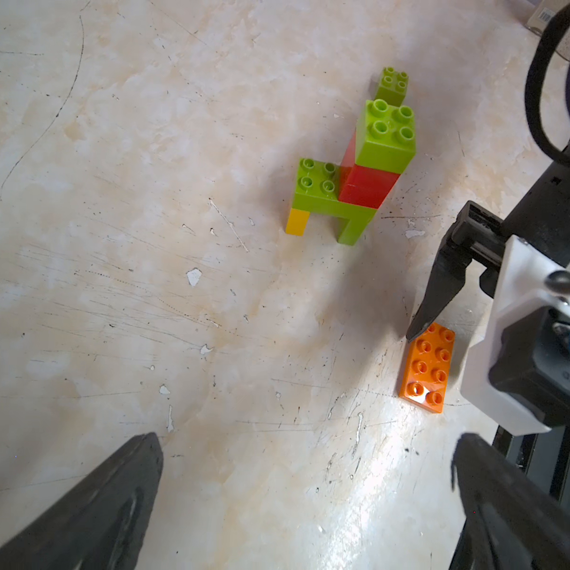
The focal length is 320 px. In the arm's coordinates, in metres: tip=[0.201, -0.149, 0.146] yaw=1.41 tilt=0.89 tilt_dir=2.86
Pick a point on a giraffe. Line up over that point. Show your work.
Giraffe: at (355, 183)
Where the gripper would land: (271, 436)
Gap right in the image ≈ 0.045 m
Gap up in the image ≈ 0.146 m
Image right, in the arm's axes = (cos(yaw), sin(yaw)) = (cos(1.41), sin(1.41)) = (0.160, 0.987)
Image up, in the arm's axes = (-sin(yaw), cos(yaw)) = (-0.987, 0.160)
Move = gap right × image right + gap up × image up = 0.045 × (0.160, 0.987) + 0.146 × (-0.987, 0.160) = (-0.137, 0.068) m
New position = tip + move = (0.201, -0.149) + (-0.137, 0.068) = (0.064, -0.081) m
Length of the move = √((-0.137)² + 0.068²) = 0.153 m
Lined up before the move (within 0.02 m)? 0.153 ≥ 0.02, so no
